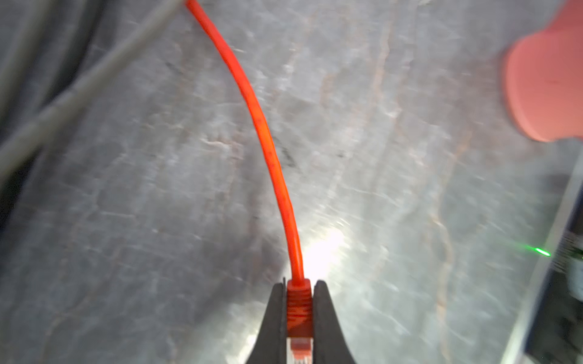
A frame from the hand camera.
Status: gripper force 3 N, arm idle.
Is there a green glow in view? Yes, near the right edge.
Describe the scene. A bright orange cable runs down across a grey surface to a connector between the dark gripper fingers at the bottom. Blurry grey and black tube-like shapes cross the upper left, and a reddish-pink object sits at the upper right. A small green glow shows near the right edge.
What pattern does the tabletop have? It has a marble-like pattern with mottled grey patches and faint brownish veins.
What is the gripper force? The gripper force is 3 N.
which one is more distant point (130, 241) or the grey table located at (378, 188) The grey table located at (378, 188)
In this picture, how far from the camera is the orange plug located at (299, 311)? 8.2 cm
